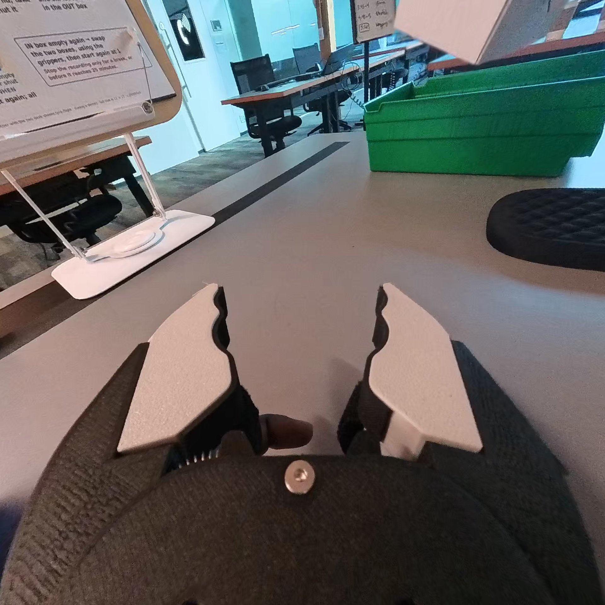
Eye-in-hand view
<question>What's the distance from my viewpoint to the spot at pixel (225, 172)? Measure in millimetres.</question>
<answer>Looks like 3403 mm.</answer>
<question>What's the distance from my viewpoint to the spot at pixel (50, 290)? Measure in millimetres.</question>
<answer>Looks like 359 mm.</answer>
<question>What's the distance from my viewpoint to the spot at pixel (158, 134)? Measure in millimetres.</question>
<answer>Looks like 3927 mm.</answer>
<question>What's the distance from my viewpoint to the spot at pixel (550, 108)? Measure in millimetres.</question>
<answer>Looks like 289 mm.</answer>
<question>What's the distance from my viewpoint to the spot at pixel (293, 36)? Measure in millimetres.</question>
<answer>Looks like 4497 mm.</answer>
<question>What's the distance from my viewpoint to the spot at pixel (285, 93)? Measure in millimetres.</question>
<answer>Looks like 1946 mm.</answer>
